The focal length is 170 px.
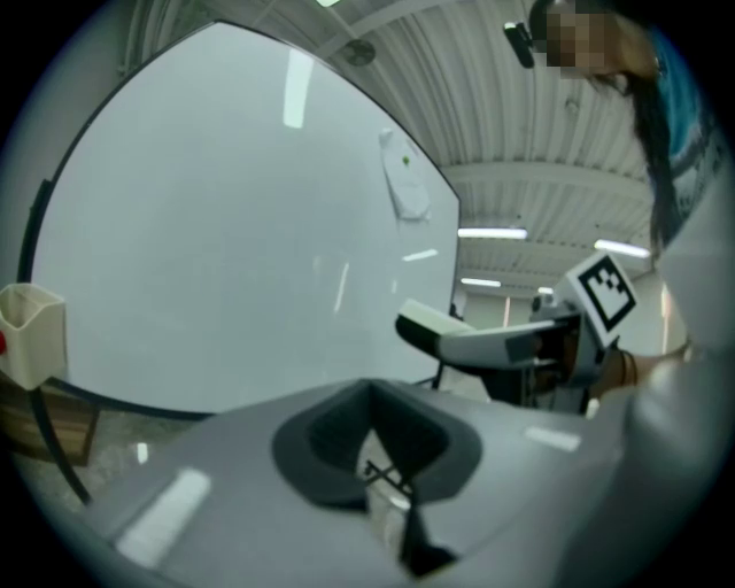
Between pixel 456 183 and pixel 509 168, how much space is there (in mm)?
727

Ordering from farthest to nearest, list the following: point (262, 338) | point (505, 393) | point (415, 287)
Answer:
point (415, 287) > point (262, 338) > point (505, 393)

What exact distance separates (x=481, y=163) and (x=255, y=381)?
8.354ft

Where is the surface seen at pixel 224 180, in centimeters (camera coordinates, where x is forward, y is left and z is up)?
(20.2, 23.6, 18.4)

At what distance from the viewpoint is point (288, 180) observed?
0.892 feet

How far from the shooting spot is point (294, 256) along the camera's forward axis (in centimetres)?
29.4

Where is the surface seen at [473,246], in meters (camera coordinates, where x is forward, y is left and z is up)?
(3.460, -2.309, 1.057)

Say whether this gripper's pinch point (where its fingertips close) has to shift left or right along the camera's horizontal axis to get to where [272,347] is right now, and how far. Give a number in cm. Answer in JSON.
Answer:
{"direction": "left", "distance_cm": 18.1}

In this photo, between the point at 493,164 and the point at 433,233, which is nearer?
the point at 433,233

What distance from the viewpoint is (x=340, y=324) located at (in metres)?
0.367

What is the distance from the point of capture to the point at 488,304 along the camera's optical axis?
511.3cm

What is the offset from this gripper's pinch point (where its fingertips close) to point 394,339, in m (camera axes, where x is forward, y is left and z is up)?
(0.378, -0.062, -0.079)

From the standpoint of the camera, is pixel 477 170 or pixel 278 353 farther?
pixel 477 170

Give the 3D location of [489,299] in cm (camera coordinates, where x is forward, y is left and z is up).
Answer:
(512.5, -400.0, -18.6)

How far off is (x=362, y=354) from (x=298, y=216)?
337 millimetres

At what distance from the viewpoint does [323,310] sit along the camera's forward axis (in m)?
0.339

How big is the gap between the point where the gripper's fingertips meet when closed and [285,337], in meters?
0.244

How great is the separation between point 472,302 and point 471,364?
6358 millimetres

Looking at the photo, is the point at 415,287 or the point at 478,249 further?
the point at 478,249

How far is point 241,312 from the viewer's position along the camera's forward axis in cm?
24.2

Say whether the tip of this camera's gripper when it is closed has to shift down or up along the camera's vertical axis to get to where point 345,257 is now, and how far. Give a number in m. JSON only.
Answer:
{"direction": "up", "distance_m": 0.130}

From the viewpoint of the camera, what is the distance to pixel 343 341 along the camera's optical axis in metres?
0.375

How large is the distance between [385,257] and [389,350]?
0.260 meters

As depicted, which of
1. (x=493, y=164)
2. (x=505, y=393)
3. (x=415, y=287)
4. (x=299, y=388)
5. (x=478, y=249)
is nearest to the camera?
(x=505, y=393)

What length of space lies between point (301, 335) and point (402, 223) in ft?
1.325

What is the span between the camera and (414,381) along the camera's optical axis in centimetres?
58.4

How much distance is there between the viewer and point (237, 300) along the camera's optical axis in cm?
23.6
